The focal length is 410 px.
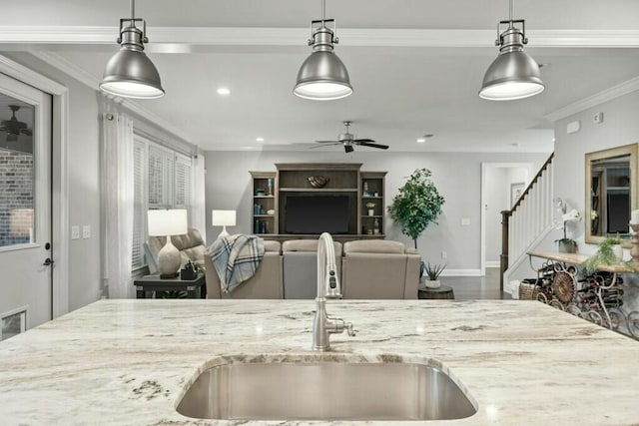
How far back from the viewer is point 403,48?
106 inches

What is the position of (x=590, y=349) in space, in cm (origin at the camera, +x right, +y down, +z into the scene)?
(79, 40, 121)

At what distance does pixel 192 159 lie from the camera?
7.34m

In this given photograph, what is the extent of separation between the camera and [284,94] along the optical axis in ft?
14.5

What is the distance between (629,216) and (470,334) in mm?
3738

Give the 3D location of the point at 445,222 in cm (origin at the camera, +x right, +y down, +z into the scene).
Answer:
(247, 20, 811)

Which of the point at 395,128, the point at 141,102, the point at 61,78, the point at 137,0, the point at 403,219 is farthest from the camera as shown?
the point at 403,219

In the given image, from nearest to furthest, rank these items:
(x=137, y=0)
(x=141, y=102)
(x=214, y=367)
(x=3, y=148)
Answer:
(x=214, y=367) → (x=137, y=0) → (x=3, y=148) → (x=141, y=102)

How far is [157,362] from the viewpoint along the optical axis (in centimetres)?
110

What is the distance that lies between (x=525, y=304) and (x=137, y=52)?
1854mm

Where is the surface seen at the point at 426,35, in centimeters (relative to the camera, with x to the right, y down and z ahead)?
(68, -112, 262)

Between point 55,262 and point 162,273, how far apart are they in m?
1.08

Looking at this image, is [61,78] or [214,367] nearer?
[214,367]

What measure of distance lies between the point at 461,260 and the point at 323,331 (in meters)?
7.47

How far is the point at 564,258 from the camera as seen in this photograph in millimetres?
4133

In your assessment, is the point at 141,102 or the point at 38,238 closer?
the point at 38,238

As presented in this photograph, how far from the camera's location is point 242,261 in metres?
3.85

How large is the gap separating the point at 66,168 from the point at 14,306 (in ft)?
3.82

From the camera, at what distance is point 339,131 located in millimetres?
6395

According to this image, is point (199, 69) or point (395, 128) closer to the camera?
point (199, 69)

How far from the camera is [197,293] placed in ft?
14.6

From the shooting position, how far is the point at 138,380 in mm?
984

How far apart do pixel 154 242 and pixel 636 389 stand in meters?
5.07
